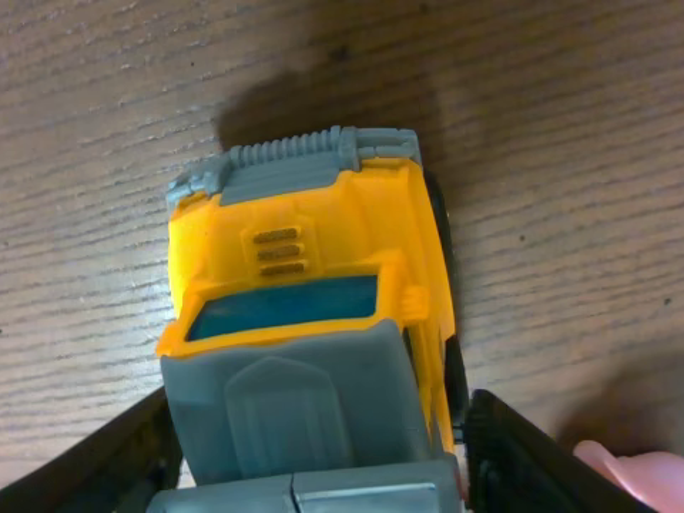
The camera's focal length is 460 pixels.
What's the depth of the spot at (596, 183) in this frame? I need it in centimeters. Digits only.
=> 12.1
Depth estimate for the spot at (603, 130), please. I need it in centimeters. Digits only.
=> 11.6
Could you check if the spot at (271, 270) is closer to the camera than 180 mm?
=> yes
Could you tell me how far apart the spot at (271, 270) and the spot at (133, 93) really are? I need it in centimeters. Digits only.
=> 6.7
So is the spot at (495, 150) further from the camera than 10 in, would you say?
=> no
